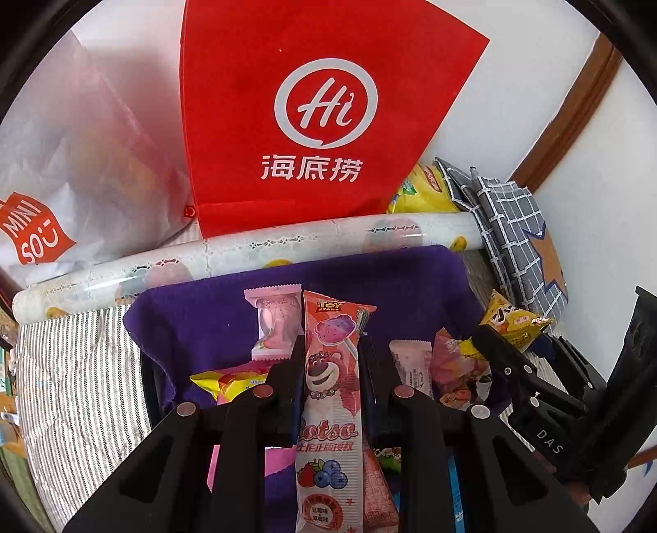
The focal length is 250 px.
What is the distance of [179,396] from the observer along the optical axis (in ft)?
0.517

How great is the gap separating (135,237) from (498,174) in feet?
2.279

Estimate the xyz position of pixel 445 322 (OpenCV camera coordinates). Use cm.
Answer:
(13.0, 5.1, 26.7)

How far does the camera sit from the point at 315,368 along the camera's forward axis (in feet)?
0.310

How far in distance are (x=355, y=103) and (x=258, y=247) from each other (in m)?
0.148

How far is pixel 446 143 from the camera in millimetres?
371

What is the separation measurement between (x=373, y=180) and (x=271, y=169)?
10.6cm

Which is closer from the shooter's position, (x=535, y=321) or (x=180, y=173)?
(x=535, y=321)

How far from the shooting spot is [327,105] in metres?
0.165

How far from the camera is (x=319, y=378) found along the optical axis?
0.091 metres

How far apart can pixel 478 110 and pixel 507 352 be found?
0.409 metres

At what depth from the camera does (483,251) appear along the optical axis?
0.378 meters

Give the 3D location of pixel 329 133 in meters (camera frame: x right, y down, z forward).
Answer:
(-0.002, -0.124, 0.190)

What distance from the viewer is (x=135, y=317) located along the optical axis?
15.4 cm

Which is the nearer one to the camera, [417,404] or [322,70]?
[417,404]

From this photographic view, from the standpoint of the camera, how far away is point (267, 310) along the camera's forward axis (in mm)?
207

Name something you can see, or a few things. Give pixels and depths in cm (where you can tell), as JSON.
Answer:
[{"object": "pink candy packet", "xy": [273, 324], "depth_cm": 20.2}, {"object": "long pink Lotso lollipop packet", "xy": [331, 394], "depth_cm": 8.6}, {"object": "purple cloth-lined bin", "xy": [370, 271], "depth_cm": 26.0}, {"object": "white Miniso bag", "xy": [53, 172]}]

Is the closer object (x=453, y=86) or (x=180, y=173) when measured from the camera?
(x=453, y=86)
